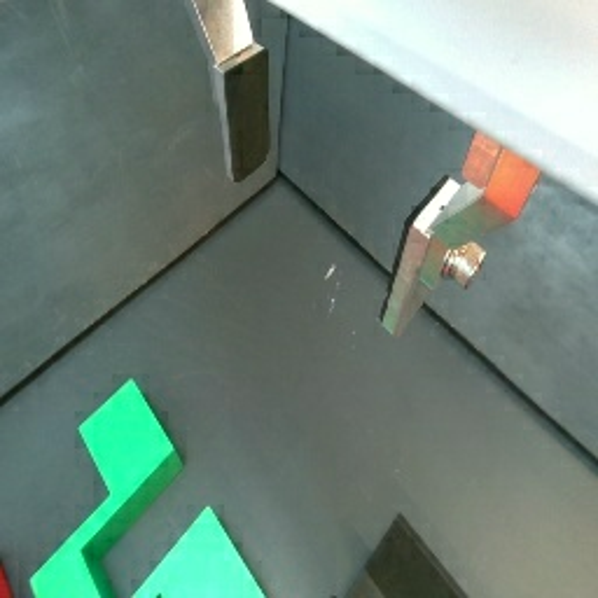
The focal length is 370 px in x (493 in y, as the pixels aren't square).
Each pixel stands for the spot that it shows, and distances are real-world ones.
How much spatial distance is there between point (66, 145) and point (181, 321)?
0.152m

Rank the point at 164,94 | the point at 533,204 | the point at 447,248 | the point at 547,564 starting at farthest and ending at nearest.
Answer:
the point at 164,94 > the point at 533,204 > the point at 547,564 > the point at 447,248

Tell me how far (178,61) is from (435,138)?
26.0 cm

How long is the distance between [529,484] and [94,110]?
1.431 feet

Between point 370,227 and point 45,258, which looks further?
point 370,227

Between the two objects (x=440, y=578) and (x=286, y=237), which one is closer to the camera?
(x=440, y=578)

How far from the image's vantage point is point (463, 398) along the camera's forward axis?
315 mm

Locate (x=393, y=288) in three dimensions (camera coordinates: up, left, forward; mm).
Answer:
(4, -37, 133)

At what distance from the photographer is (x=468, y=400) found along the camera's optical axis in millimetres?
314

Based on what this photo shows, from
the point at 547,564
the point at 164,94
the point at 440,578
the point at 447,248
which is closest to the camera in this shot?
the point at 447,248

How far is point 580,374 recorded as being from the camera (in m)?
0.290

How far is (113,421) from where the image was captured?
27.2cm

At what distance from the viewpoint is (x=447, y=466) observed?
28.9 cm

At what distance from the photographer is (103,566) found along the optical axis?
25.4cm

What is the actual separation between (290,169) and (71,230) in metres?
0.235

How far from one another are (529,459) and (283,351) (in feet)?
0.696

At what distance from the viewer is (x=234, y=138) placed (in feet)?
0.539

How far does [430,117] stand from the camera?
34.9 centimetres

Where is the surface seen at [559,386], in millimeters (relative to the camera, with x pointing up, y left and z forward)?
(-52, -220, 298)

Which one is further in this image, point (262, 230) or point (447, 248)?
point (262, 230)

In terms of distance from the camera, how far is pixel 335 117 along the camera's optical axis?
40.2cm

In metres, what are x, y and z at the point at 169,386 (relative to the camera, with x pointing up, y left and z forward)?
(-0.055, 0.107, 0.317)

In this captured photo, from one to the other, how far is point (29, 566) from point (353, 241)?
1.132 feet
